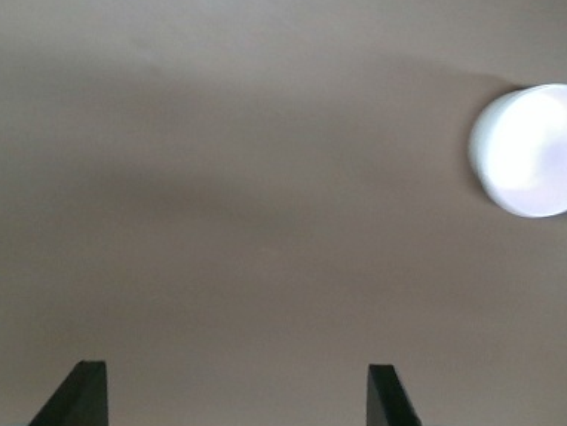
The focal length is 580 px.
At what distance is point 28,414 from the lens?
56.2 centimetres

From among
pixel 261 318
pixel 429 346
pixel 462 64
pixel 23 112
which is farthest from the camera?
pixel 429 346

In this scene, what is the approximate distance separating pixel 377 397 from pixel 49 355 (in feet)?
1.58

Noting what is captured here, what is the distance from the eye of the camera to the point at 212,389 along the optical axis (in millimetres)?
585

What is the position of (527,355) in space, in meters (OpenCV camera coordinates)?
(0.263, 0.152, 0.635)

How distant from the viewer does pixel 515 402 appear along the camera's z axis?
0.65 metres

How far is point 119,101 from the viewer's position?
18.91 inches

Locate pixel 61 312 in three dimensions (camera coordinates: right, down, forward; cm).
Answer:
(-20.4, 9.1, 53.3)

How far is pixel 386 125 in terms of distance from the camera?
0.53 metres

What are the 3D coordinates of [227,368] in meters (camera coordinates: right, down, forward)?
(-0.055, 0.153, 0.580)

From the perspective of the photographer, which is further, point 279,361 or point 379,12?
point 279,361

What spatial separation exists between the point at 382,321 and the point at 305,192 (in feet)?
0.53

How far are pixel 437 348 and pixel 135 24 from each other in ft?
1.43

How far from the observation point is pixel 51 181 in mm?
493

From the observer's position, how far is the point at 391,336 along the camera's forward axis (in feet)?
1.96

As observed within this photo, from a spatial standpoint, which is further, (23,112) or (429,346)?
(429,346)

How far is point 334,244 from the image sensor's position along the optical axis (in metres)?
0.56

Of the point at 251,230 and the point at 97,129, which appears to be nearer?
the point at 97,129

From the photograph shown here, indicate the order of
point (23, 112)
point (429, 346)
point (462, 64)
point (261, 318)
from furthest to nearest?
point (429, 346) > point (261, 318) > point (462, 64) > point (23, 112)

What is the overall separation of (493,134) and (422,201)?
91mm

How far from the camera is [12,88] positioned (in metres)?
0.46

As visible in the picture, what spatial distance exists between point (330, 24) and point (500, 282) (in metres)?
0.32

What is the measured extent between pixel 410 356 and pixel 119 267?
1.014ft
